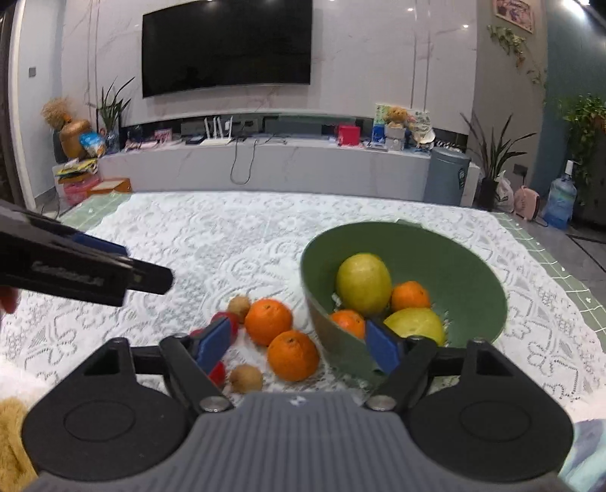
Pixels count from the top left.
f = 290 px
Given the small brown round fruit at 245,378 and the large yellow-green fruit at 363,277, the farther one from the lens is the large yellow-green fruit.
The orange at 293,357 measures 1.6 inches across.
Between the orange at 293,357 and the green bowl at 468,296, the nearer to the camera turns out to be the orange.
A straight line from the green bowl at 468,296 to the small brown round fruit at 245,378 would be 9.2 inches long.
